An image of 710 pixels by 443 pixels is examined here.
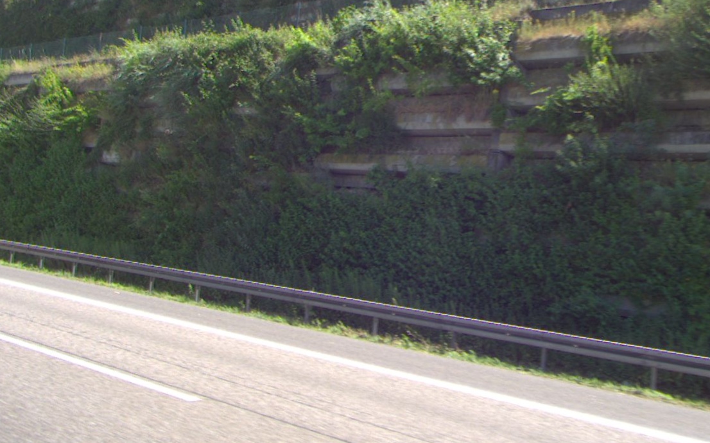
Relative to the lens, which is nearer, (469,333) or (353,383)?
(353,383)

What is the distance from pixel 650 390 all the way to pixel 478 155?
776cm

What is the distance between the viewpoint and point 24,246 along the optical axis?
22.5 metres

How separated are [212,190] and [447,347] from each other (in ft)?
35.9

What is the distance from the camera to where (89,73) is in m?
29.0

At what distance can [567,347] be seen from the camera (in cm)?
1124

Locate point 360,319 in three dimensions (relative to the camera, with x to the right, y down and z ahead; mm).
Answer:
(154, 2474, 16463)

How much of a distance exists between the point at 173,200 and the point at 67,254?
3928 mm

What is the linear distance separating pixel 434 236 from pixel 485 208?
1499 mm

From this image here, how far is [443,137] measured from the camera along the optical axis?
18.8m

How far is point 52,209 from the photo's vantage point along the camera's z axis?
88.4 feet

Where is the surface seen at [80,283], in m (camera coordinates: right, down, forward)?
(-7.82, 1.75, 18.65)

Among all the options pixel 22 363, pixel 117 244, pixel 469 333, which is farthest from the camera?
pixel 117 244

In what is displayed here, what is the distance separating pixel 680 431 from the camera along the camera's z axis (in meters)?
7.52

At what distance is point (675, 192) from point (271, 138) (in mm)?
12281

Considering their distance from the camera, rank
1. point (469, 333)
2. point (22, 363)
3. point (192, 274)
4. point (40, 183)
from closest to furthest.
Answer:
1. point (22, 363)
2. point (469, 333)
3. point (192, 274)
4. point (40, 183)

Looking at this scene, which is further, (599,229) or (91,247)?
(91,247)

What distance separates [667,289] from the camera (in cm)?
1283

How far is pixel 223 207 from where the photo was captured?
69.9 ft

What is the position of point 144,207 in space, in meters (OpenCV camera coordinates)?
(-7.65, -0.45, 23.90)

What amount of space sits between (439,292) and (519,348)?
2.87 meters

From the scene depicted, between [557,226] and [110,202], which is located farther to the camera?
[110,202]

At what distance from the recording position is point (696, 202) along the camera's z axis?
1283 centimetres
